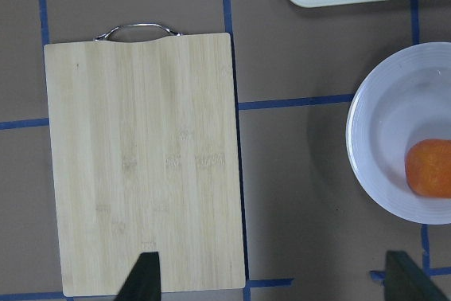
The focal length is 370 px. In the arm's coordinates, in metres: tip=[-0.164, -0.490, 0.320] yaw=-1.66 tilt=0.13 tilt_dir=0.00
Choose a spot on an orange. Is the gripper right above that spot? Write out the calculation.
Orange: at (441, 166)
Spot straight below the gripper: (255, 175)
Gap right in the picture ≈ 0.207 m
Gap up in the picture ≈ 0.013 m
Picture right, in the arm's axes = (cos(yaw), sin(yaw)) = (cos(-1.66), sin(-1.66)) = (-0.089, -0.996)
Picture up, in the arm's axes = (-sin(yaw), cos(yaw)) = (0.996, -0.089)
Move = gap right * picture right + gap up * picture up = 0.207 * (-0.089, -0.996) + 0.013 * (0.996, -0.089) = (-0.005, -0.207) m
Goal = tip + move = (-0.164, -0.490) + (-0.005, -0.207) = (-0.169, -0.697) m
Distance to move = sqrt((-0.005)^2 + (-0.207)^2) = 0.207 m
Lined up (within 0.02 m)? 0.207 >= 0.02, so no
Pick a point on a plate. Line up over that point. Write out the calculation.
Plate: at (430, 91)
Spot straight below the gripper: (255, 175)
Gap right in the picture ≈ 0.224 m
Gap up in the picture ≈ 0.104 m
Picture right, in the arm's axes = (cos(yaw), sin(yaw)) = (cos(-1.66), sin(-1.66)) = (-0.089, -0.996)
Picture up, in the arm's axes = (-sin(yaw), cos(yaw)) = (0.996, -0.089)
Move = gap right * picture right + gap up * picture up = 0.224 * (-0.089, -0.996) + 0.104 * (0.996, -0.089) = (0.084, -0.232) m
Goal = tip + move = (-0.164, -0.490) + (0.084, -0.232) = (-0.080, -0.722) m
Distance to move = sqrt(0.084^2 + (-0.232)^2) = 0.247 m
Lined up before the move (within 0.02 m)? 0.247 >= 0.02, so no
